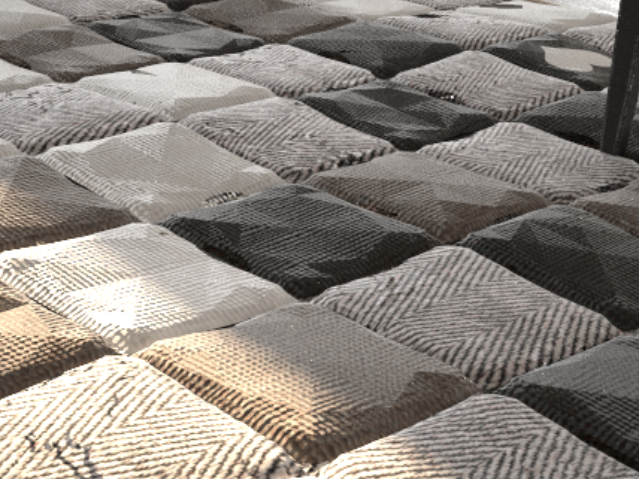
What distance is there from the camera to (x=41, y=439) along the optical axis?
1.52 ft

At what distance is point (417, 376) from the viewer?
533mm

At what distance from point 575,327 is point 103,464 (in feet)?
0.78

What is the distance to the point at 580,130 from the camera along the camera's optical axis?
0.85 m

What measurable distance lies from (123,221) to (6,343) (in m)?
0.15

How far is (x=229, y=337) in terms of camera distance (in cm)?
55

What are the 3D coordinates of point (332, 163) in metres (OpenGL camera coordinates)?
(0.01, 0.04, -0.76)

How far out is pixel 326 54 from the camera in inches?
38.2

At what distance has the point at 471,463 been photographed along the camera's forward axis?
48 centimetres

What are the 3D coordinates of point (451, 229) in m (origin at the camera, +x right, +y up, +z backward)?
(0.07, 0.01, -0.68)

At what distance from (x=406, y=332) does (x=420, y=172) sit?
0.19 metres

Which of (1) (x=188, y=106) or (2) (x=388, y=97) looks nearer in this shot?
(1) (x=188, y=106)

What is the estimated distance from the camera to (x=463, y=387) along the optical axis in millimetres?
532

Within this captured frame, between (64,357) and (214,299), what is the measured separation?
0.09m

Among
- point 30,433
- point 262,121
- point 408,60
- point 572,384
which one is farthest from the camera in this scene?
point 408,60

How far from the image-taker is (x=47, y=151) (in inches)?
28.7

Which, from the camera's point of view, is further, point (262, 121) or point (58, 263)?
point (262, 121)

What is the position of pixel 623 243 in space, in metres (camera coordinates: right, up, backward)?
(0.15, 0.00, -0.69)

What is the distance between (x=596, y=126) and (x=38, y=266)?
414 mm

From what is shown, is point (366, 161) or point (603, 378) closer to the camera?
point (603, 378)

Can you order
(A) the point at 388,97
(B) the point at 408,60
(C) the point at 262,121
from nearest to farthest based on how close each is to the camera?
(C) the point at 262,121 → (A) the point at 388,97 → (B) the point at 408,60

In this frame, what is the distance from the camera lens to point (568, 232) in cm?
69

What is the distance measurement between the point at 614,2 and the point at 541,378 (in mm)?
833
